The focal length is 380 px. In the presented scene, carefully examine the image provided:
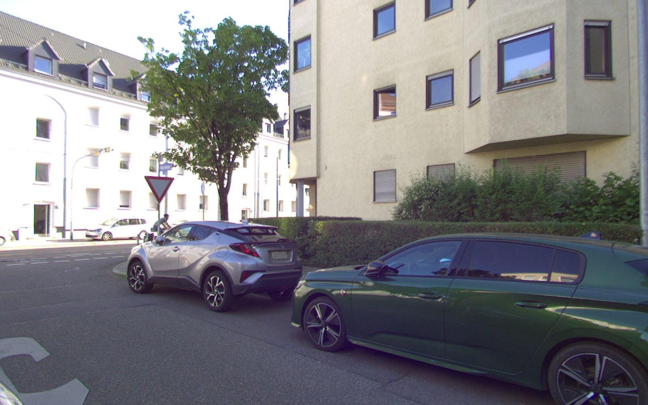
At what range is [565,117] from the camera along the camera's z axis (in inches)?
338

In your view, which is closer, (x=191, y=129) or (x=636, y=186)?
(x=636, y=186)

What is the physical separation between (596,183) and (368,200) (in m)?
6.76

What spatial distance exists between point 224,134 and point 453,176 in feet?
34.3

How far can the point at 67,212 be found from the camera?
26.9 meters

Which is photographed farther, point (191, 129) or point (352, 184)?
point (191, 129)

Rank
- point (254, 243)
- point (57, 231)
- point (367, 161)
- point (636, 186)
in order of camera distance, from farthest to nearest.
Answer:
point (57, 231), point (367, 161), point (636, 186), point (254, 243)

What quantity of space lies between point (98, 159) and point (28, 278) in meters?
22.7

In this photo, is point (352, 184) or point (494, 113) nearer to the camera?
point (494, 113)

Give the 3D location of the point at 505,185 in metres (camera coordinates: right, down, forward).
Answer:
(4.00, -0.36, 8.63)

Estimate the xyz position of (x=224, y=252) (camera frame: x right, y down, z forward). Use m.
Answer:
(-1.69, 0.82, 6.42)

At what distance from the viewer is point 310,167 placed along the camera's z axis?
1466 centimetres

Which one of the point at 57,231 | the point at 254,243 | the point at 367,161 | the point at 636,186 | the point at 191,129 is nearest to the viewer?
the point at 254,243

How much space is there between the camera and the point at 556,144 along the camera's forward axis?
31.4ft

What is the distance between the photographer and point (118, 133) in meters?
30.2

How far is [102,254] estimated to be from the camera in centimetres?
1637

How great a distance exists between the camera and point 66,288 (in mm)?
8229

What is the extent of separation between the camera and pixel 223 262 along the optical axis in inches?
247

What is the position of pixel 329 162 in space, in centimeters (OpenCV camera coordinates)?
(21, -147, 1428)

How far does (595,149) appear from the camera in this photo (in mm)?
9076

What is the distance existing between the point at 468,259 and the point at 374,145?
381 inches

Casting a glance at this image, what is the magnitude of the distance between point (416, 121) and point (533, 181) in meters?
4.47

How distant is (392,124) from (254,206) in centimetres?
3185
